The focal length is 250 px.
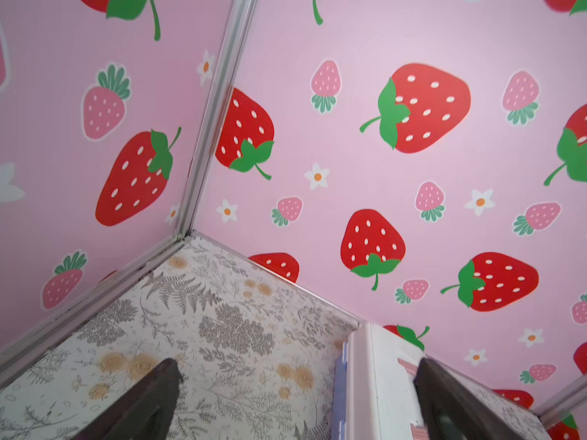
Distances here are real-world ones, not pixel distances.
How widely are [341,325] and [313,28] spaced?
0.656 meters

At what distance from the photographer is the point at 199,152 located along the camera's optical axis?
0.622 metres

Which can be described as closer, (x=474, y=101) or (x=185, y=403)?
(x=185, y=403)

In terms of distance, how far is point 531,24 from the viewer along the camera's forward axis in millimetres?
471

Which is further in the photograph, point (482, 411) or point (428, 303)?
point (428, 303)

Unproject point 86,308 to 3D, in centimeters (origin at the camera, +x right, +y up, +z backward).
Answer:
(-36.1, -14.6, -43.2)

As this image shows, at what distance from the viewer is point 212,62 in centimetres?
52.5

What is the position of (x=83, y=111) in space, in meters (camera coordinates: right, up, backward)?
(-0.260, 0.126, -0.318)

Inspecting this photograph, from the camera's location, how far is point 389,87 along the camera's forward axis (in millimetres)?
545

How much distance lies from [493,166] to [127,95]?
72.1cm

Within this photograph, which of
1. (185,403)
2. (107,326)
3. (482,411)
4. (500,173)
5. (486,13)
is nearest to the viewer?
(482,411)

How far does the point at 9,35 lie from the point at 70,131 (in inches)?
4.01

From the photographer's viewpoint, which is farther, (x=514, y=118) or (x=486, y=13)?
(x=514, y=118)

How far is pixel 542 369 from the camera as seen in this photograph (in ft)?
2.220

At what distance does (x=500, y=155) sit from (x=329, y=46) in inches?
17.34

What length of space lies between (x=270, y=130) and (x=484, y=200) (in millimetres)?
539

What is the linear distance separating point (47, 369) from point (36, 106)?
0.306 metres

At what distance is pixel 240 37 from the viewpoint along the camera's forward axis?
1.759 feet

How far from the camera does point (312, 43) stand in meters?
0.542

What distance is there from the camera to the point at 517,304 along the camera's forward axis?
2.089 feet

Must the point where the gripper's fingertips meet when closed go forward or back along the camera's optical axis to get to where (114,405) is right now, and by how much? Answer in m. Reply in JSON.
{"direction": "back", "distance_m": 0.023}

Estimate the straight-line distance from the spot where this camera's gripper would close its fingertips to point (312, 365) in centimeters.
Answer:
47.2

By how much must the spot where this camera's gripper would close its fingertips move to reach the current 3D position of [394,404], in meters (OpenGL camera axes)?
(0.149, -0.201, -0.257)

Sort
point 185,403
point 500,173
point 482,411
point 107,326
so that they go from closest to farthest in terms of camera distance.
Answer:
point 482,411 < point 185,403 < point 107,326 < point 500,173

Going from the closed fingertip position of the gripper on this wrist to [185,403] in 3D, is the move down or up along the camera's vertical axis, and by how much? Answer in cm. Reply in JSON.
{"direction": "down", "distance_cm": 19.8}

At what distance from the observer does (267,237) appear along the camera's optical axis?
706 mm

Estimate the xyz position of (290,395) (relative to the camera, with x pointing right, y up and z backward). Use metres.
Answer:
(-0.006, -0.296, -0.430)
